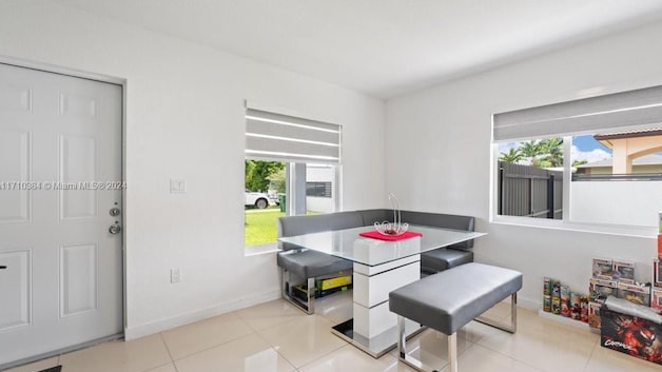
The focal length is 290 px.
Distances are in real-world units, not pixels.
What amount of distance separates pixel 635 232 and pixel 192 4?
3994 mm

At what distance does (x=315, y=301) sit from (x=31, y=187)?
2555 mm

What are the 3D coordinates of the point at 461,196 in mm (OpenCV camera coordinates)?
(1571, 128, 3567)

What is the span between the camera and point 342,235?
2.84 meters

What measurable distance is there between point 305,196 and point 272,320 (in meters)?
1.55

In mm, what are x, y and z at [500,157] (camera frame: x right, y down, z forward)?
(1925, -324, 3366)

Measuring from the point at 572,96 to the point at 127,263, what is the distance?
4.17m

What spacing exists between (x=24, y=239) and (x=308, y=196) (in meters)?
2.58

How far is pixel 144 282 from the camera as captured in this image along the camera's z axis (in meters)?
2.46

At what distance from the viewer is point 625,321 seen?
2.17 m

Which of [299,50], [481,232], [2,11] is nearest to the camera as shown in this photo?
[2,11]

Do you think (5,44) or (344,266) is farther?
(344,266)

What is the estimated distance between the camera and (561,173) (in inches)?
117

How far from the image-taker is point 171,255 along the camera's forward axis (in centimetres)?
259

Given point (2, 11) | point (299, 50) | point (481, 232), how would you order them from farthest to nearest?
point (481, 232) → point (299, 50) → point (2, 11)

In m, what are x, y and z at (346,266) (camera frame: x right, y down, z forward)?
(0.16, 0.83, 3.06)

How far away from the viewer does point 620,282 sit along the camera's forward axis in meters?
2.43

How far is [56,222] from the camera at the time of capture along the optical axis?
2.19m

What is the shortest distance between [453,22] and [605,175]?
2.02 metres

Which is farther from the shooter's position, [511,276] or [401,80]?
[401,80]

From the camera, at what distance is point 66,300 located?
2232 millimetres

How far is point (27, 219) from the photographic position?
2090mm
